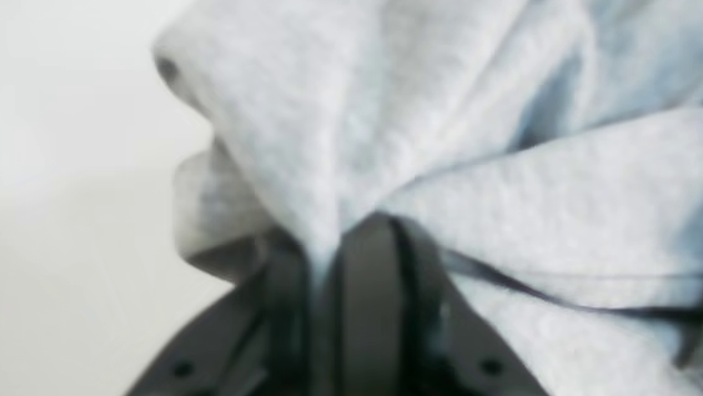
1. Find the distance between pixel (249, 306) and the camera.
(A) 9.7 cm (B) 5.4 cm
A
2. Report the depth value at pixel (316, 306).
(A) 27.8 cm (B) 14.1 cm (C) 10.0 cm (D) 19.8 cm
C
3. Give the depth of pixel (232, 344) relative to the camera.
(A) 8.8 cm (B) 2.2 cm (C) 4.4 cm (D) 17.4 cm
A
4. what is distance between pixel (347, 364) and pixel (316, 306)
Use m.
0.011 m
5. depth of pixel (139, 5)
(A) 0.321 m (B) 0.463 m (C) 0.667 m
A
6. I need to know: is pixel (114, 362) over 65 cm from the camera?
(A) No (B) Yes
A
